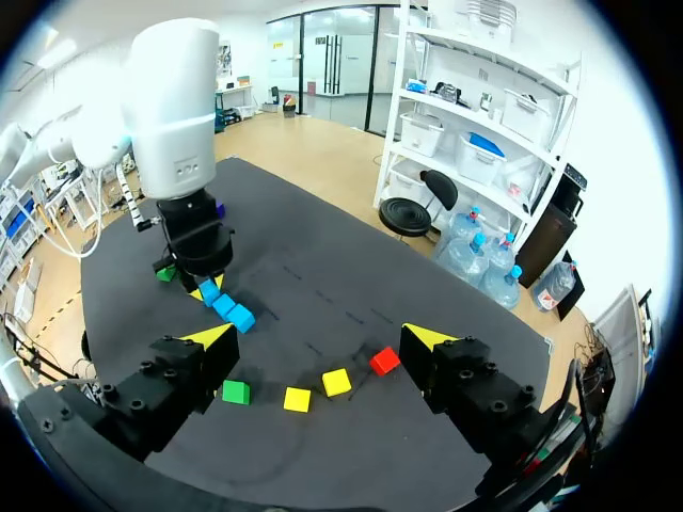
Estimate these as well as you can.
The green cube @ [235, 393] sits 0.23 metres from the camera.
The segment joining the green cube @ [235, 393] and the surface at [458, 126] has a length of 1.88 metres.
Between the surface at [219, 85] and the surface at [203, 80], the distance is 4.22 metres.
In camera coordinates, the surface at [304, 123] has a depth of 3.34 metres.
The distance between the lens and the surface at [488, 204] is 1.32 metres.
Of the surface at [219, 85] and the surface at [203, 80], the camera is farther from the surface at [219, 85].
Of the surface at [222, 104] and the surface at [458, 126], the shallower in depth is the surface at [458, 126].
